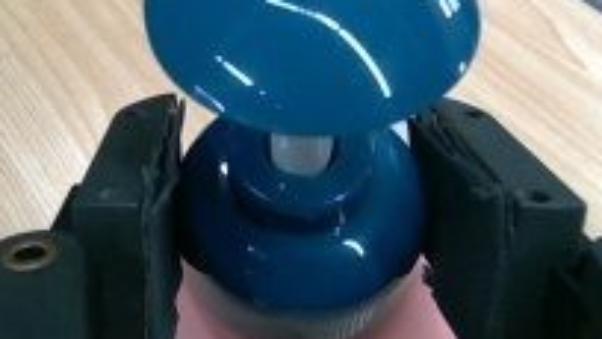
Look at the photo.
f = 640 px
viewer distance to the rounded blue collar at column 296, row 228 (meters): 0.074
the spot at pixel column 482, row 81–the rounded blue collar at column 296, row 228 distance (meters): 0.296
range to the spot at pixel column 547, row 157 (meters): 0.325
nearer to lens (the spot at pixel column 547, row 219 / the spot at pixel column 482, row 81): spot at pixel column 547, row 219
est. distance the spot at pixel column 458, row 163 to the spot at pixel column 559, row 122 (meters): 0.277
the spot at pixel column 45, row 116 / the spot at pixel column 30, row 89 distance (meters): 0.020
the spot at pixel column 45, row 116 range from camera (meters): 0.306
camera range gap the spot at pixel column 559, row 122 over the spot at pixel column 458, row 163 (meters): 0.253
